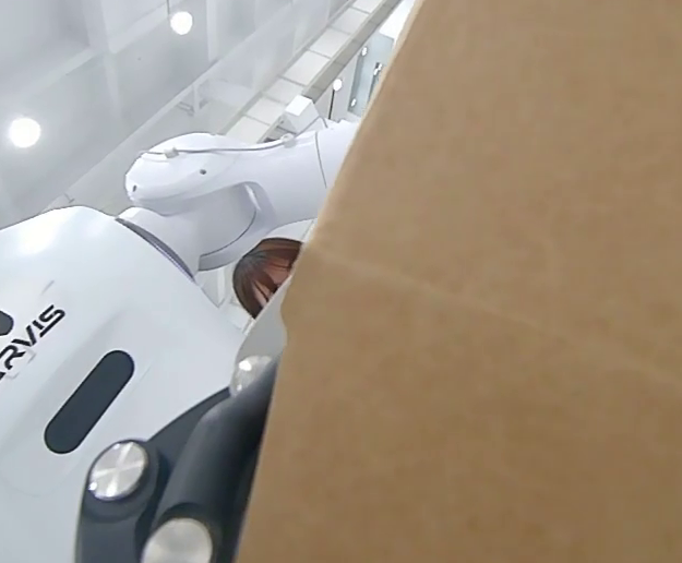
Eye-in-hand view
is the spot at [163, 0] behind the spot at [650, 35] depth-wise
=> yes
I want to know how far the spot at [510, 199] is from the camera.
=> about 6.0 centimetres
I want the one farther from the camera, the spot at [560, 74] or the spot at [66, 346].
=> the spot at [66, 346]
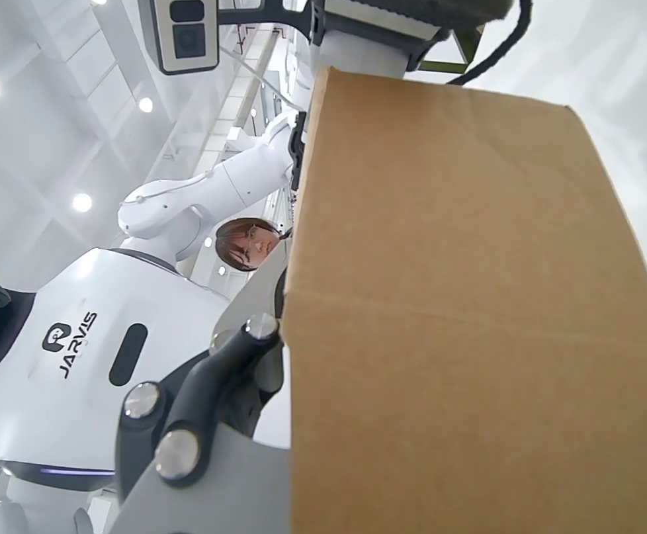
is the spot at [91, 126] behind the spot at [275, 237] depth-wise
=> yes
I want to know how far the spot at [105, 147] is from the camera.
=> about 398.9 centimetres
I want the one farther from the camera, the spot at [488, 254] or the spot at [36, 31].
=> the spot at [36, 31]
